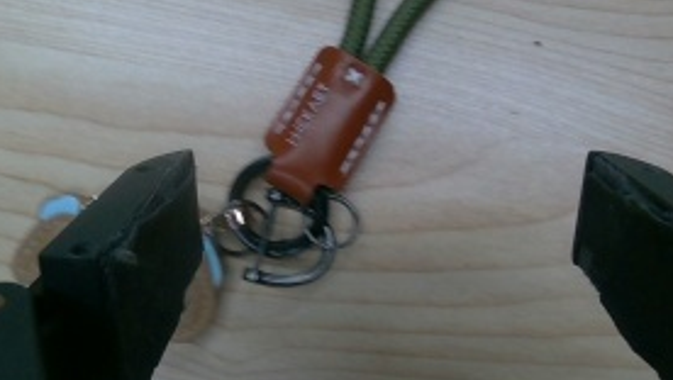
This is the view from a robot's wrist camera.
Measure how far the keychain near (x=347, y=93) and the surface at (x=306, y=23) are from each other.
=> 2.9 cm
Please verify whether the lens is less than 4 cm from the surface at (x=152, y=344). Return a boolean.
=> false
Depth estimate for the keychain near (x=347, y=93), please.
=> 13.7 cm
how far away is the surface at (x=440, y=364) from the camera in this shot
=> 14.7 cm
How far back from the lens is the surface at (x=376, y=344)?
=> 14.8 cm
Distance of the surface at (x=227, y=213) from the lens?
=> 14.2 cm
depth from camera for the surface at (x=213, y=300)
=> 14.5 cm
